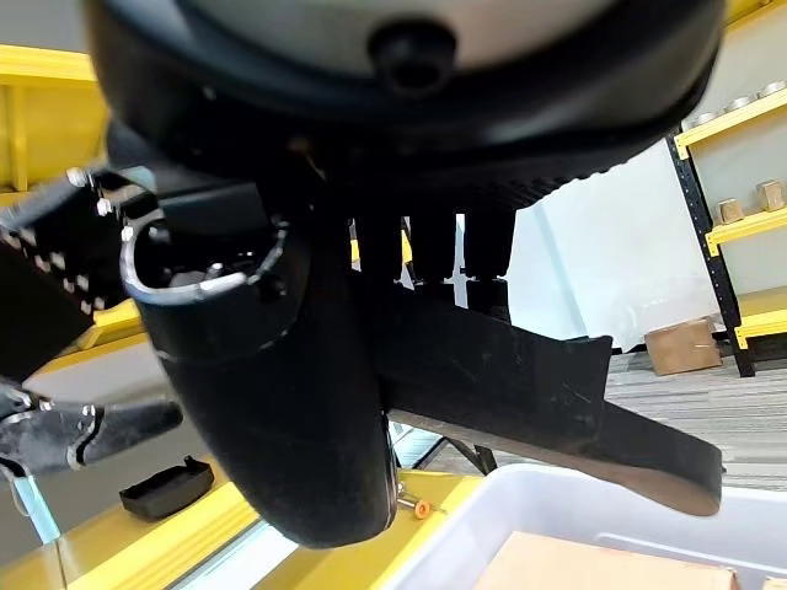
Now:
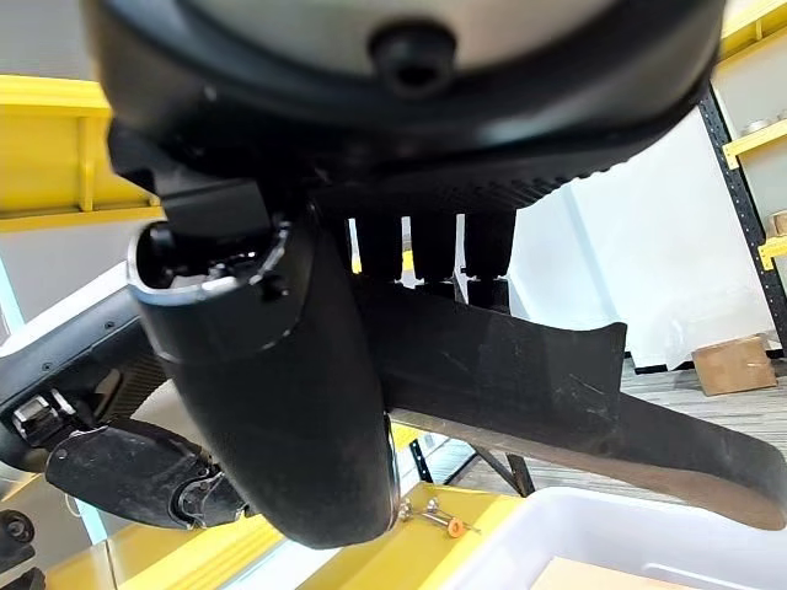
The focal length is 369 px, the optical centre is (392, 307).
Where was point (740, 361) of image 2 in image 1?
[689, 343]
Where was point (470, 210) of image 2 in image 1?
on the gripper
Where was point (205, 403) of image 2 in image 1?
on the gripper
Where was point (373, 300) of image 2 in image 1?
on the gripper
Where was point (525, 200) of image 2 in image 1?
on the gripper
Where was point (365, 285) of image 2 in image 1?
on the gripper
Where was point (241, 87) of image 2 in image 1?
on the gripper
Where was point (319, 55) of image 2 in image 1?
on the gripper
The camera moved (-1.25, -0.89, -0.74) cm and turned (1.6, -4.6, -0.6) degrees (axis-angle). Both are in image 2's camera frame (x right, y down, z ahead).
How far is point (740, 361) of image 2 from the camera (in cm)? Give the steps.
Same point in image 1: (689, 343)
Lens distortion: small
Corrected for the turn = (689, 343) rotated by (-1.6, 4.6, 0.6) degrees = (742, 360)
Shift in x = 742 - 740 = 2 px, too small to triangulate
Estimated depth ≈ 138.3 cm
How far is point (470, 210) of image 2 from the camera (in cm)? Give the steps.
Same point in image 1: it moves with the camera, so can't triangulate
Estimated depth ≈ 7.9 cm
